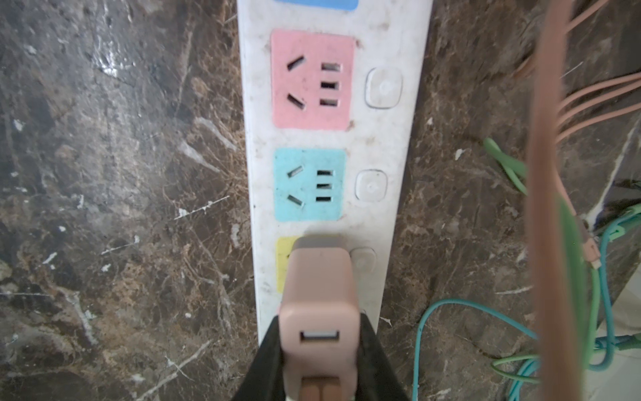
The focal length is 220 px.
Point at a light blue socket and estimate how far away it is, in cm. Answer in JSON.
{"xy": [310, 185], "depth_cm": 10.8}
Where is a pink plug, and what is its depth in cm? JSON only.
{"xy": [321, 298], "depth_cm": 7.2}
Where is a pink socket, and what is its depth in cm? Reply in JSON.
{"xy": [312, 79], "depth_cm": 9.3}
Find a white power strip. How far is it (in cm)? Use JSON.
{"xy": [381, 139], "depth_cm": 10.6}
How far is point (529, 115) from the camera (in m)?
0.148
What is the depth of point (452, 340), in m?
0.214
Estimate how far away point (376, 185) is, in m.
0.113
